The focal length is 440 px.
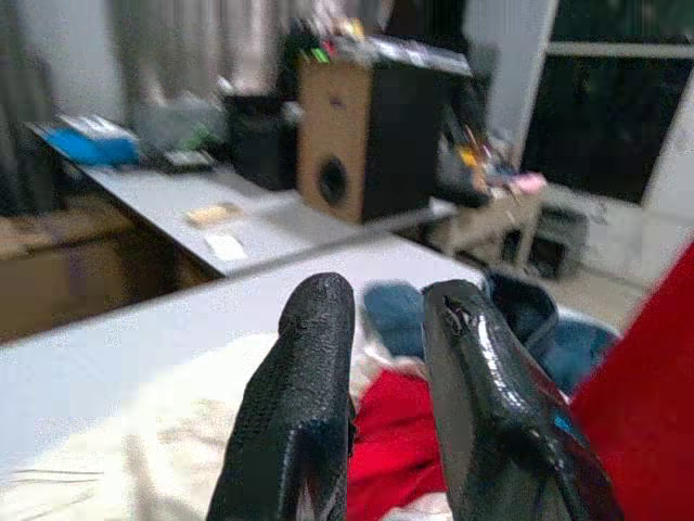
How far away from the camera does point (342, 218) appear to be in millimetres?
998

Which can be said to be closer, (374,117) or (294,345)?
(294,345)

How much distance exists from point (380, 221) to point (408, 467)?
0.78m

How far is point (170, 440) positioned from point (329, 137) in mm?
780

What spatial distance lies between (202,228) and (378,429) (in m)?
0.69

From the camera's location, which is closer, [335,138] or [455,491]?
[455,491]

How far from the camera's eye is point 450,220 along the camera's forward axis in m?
1.23

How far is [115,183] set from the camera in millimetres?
1094

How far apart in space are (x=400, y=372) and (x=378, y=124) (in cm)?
64.0

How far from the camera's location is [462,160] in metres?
1.25

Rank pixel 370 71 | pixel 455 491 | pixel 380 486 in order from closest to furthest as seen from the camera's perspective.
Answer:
pixel 455 491 < pixel 380 486 < pixel 370 71

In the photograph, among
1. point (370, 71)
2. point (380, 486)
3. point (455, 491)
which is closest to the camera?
point (455, 491)

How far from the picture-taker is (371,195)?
0.98 meters

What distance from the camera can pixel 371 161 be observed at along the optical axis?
941 millimetres

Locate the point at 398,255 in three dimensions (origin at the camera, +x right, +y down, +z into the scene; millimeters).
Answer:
(98, -15, 900)

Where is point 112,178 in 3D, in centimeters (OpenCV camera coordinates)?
(-61.5, -21.8, 112.7)

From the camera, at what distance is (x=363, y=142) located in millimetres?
907

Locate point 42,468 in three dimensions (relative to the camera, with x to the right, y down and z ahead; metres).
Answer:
(-0.209, 0.139, 0.297)

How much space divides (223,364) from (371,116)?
67.4cm

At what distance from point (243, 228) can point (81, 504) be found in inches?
27.39

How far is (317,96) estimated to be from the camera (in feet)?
3.17

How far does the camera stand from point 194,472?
0.29m

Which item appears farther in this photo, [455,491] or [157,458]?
[157,458]
